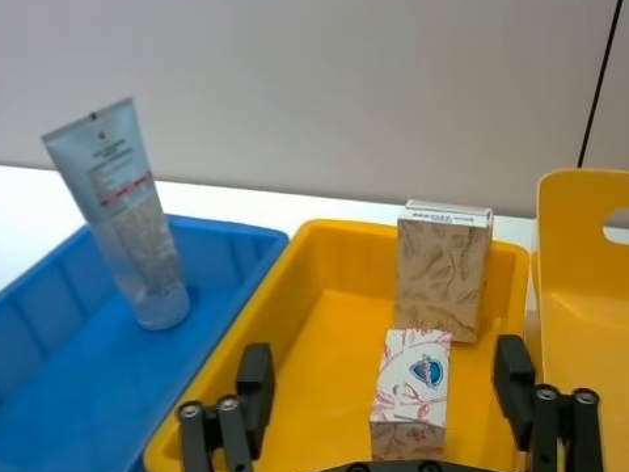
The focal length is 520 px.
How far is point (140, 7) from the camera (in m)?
0.459
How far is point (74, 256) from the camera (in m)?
0.394
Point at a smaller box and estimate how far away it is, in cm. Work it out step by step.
Pixel: (412, 395)
Edge pixels: (373, 393), (445, 396)
Size in the image = √((445 - 373)² + (396 - 393)²) = 72 px
Real size ≈ 3.0 cm
Distance from the camera = focal length · real size / size in the image = 520 · 3.0 / 72 = 21.7 cm
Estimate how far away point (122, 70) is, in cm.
50.5
